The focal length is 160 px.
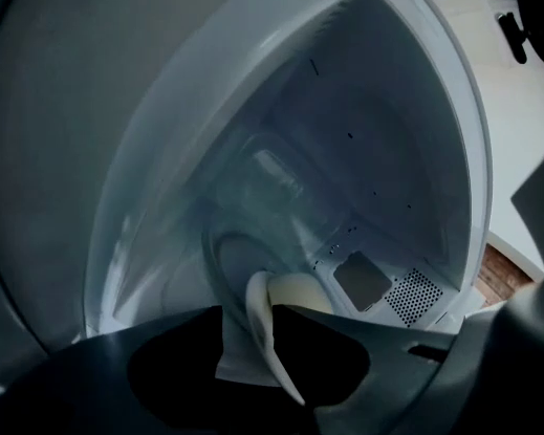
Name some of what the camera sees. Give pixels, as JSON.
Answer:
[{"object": "glass turntable", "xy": [233, 245]}, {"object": "white plate", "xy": [266, 316]}]

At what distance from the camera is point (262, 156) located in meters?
0.287

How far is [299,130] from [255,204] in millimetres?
165

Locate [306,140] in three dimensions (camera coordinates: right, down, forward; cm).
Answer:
(5.3, -11.4, 22.8)

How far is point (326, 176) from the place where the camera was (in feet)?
0.953

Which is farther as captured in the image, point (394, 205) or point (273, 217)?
point (273, 217)

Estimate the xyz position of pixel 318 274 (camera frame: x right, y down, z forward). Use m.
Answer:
(0.104, 0.123, 0.336)

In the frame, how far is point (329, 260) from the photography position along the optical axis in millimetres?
337

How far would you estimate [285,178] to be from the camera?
31.1cm

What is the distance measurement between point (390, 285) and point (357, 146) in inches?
8.07

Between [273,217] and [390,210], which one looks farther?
[273,217]

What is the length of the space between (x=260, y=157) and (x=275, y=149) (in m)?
0.031

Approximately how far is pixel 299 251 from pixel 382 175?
0.245 m

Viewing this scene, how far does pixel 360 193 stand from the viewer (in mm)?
261

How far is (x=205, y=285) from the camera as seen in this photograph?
0.401ft

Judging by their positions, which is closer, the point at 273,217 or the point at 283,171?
the point at 283,171

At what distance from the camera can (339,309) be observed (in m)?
0.243

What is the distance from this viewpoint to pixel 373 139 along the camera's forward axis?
0.148 meters
